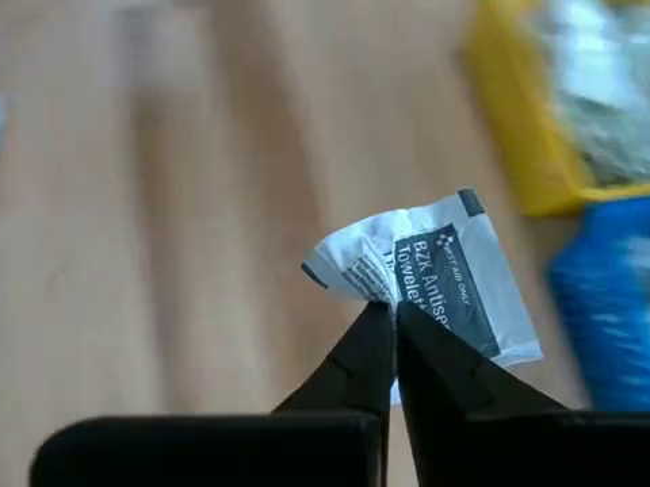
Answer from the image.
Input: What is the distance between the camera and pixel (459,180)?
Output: 241 millimetres
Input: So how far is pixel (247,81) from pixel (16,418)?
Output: 180 millimetres
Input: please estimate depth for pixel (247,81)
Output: 236 millimetres
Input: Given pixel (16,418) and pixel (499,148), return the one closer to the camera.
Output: pixel (16,418)
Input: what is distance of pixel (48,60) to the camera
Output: 217 millimetres
